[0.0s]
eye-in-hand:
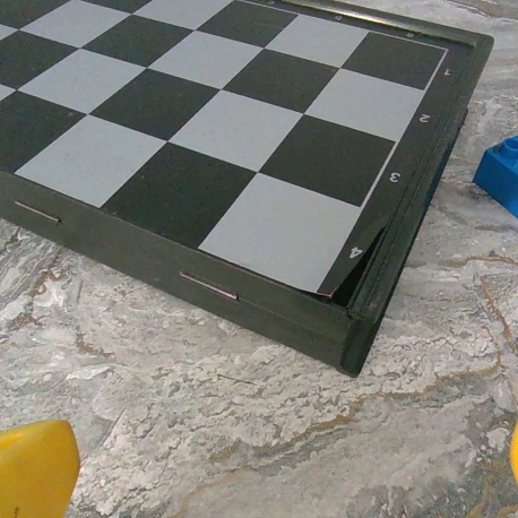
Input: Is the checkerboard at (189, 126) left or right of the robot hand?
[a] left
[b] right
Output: [a] left
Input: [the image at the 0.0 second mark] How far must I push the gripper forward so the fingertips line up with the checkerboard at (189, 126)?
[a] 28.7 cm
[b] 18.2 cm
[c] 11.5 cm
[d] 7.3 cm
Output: [c] 11.5 cm
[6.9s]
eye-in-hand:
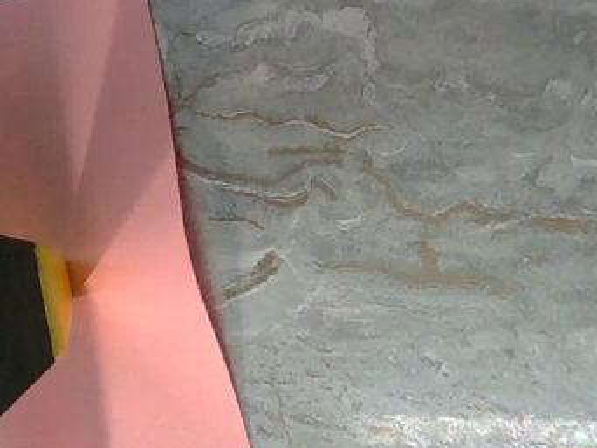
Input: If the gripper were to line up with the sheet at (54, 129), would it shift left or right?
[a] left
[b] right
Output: [a] left
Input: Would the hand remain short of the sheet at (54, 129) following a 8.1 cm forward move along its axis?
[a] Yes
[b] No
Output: [a] Yes
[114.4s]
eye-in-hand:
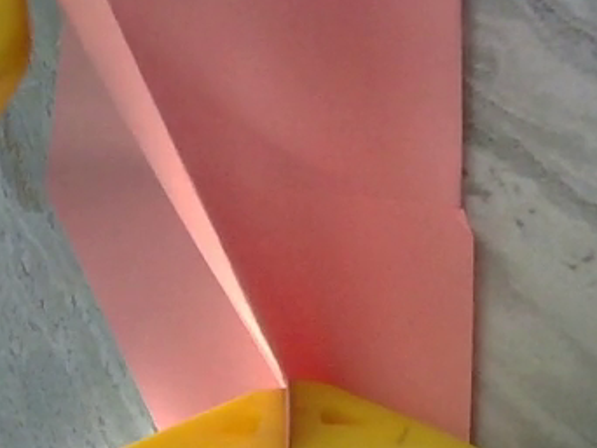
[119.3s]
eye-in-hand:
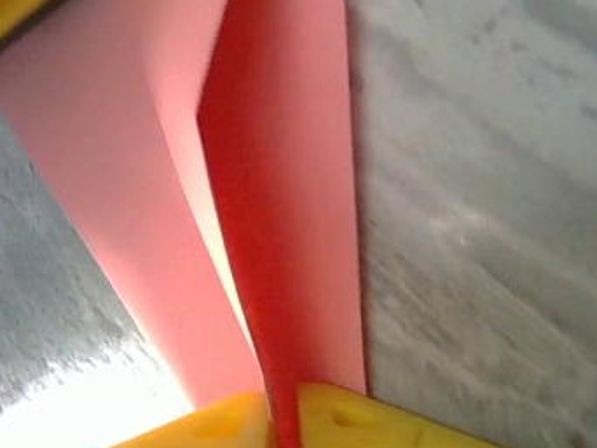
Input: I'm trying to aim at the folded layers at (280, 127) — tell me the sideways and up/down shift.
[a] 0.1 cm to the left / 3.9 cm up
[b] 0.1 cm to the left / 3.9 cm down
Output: [a] 0.1 cm to the left / 3.9 cm up
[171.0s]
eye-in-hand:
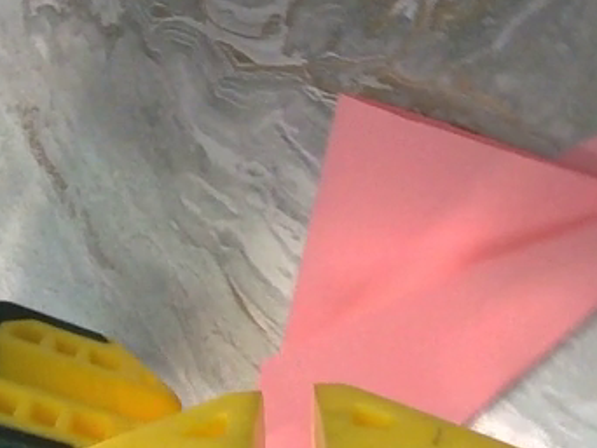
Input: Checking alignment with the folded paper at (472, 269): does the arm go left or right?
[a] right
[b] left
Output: [a] right
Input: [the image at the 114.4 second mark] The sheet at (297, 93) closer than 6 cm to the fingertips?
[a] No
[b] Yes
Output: [b] Yes
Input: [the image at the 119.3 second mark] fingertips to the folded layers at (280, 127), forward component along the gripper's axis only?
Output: 1.2 cm
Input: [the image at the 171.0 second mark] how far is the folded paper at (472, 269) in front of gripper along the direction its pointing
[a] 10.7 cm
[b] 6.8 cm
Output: [b] 6.8 cm
